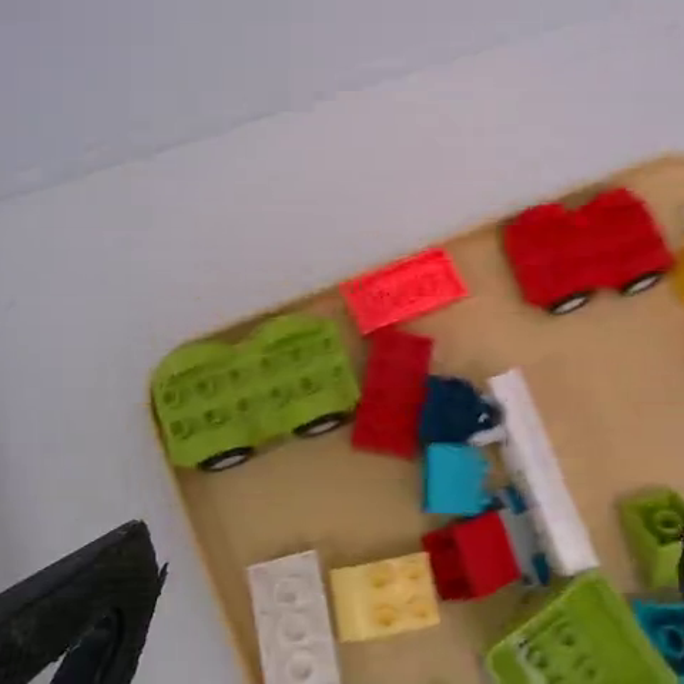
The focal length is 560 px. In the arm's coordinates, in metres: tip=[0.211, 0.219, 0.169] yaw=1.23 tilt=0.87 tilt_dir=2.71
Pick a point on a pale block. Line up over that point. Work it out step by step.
Pale block: pixel (386, 596)
Where the gripper would land: (375, 574)
Offset right in the image ≈ 0.006 m
Offset up in the image ≈ -0.010 m
Image right, in the arm's axes = (cos(yaw), sin(yaw)) = (cos(1.23), sin(1.23)) = (0.334, 0.942)
Image up, in the arm's axes = (-sin(yaw), cos(yaw)) = (-0.942, 0.334)
Move = offset right · image right + offset up · image up = 0.006 · (0.334, 0.942) + (-0.010) · (-0.942, 0.334) = (0.011, 0.002) m
Target = tip + move = (0.211, 0.219) + (0.011, 0.002) = (0.222, 0.221) m
Distance to move = √(0.011² + 0.002²) = 0.011 m
Already lined up (within 0.02 m)? 0.011 < 0.02, so yes
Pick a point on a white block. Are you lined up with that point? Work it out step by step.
White block: pixel (292, 627)
Where the gripper would land: (375, 574)
Offset right in the image ≈ -0.037 m
Offset up in the image ≈ -0.023 m
Image right, in the arm's axes = (cos(yaw), sin(yaw)) = (cos(1.23), sin(1.23)) = (0.334, 0.942)
Image up, in the arm's axes = (-sin(yaw), cos(yaw)) = (-0.942, 0.334)
Move = offset right · image right + offset up · image up = -0.037 · (0.334, 0.942) + (-0.023) · (-0.942, 0.334) = (0.009, -0.043) m
Target = tip + move = (0.211, 0.219) + (0.009, -0.043) = (0.220, 0.176) m
Distance to move = √(0.009² + (-0.043)²) = 0.044 m
Lined up (within 0.02 m)? 0.044 ≥ 0.02, so no
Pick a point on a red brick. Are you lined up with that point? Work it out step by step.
Red brick: pixel (472, 553)
Where the gripper would land: (375, 574)
Offset right in the image ≈ 0.045 m
Offset up in the image ≈ 0.008 m
Image right, in the arm's axes = (cos(yaw), sin(yaw)) = (cos(1.23), sin(1.23)) = (0.334, 0.942)
Image up, in the arm's axes = (-sin(yaw), cos(yaw)) = (-0.942, 0.334)
Move = offset right · image right + offset up · image up = 0.045 · (0.334, 0.942) + 0.008 · (-0.942, 0.334) = (0.007, 0.045) m
Target = tip + move = (0.211, 0.219) + (0.007, 0.045) = (0.218, 0.264) m
Distance to move = √(0.007² + 0.045²) = 0.046 m
Lined up (within 0.02 m)? 0.046 ≥ 0.02, so no
